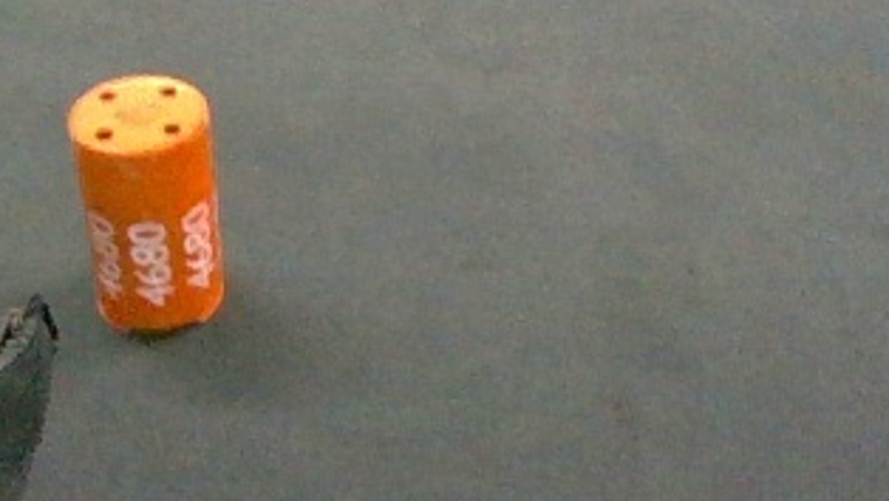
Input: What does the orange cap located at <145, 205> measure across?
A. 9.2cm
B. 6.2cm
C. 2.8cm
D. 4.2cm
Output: D.
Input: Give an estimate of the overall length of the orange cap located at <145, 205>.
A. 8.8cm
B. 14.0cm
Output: A.
